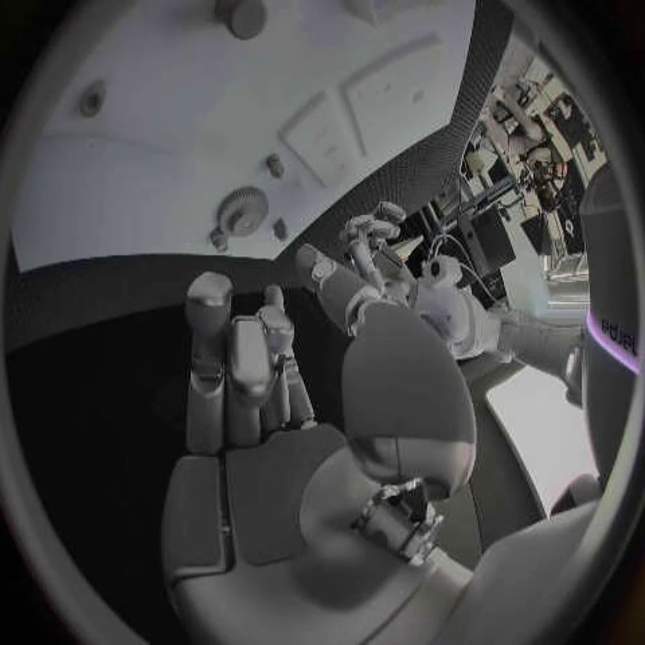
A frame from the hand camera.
Query: Depth-wise, how much farther is the spot at (188, 280) than the spot at (311, 137)?
[A] 7 centimetres
[B] 10 centimetres
Result: [B]
Query: If I'm looking through this camera, how far away is the spot at (203, 266)?
[A] 24 centimetres
[B] 34 centimetres
[C] 17 centimetres
Result: [A]
Query: The spot at (329, 222) and the spot at (274, 233): which one is nearer to the camera?
[A] the spot at (329, 222)
[B] the spot at (274, 233)
Result: [B]
Query: What depth would a depth sensor at the camera report for the spot at (323, 234)?
[A] 39 centimetres
[B] 85 centimetres
Result: [A]
Query: The spot at (276, 233) is how far from the spot at (203, 266)?
[A] 12 centimetres
[B] 8 centimetres
[C] 6 centimetres
Result: [A]
Query: Estimate depth: the spot at (276, 233).
[A] 25 centimetres
[B] 55 centimetres
Result: [A]
